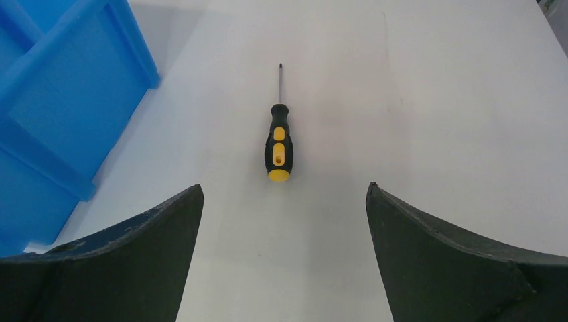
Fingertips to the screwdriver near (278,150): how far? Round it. 4 inches
